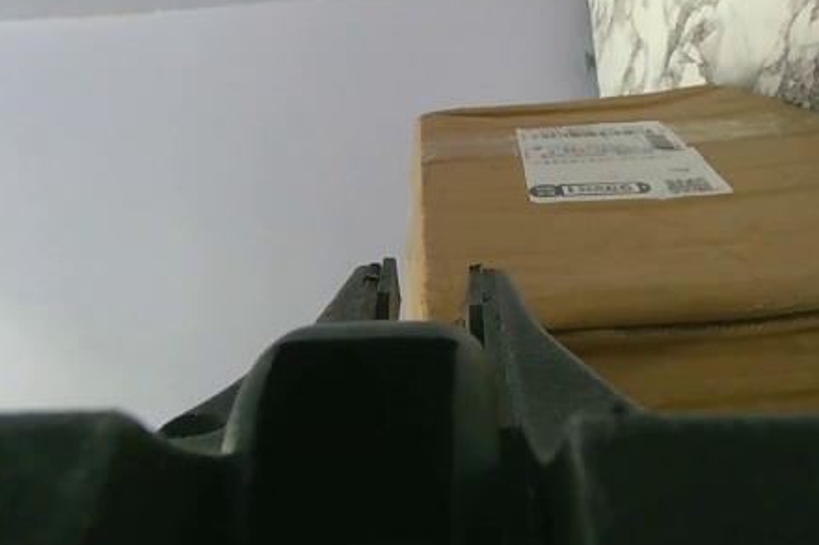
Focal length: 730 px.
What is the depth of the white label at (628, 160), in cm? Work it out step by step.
Actual span ~ 8.2 cm
Edges: (523, 164), (703, 158)
Span in the image = sqrt((703 - 523)**2 + (164 - 158)**2) = 180 px
Depth = focal length * actual span / span in the image = 730 * 8.2 / 180 = 33.3 cm
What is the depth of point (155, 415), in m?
0.79
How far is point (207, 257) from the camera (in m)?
0.83
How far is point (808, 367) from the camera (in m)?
0.21
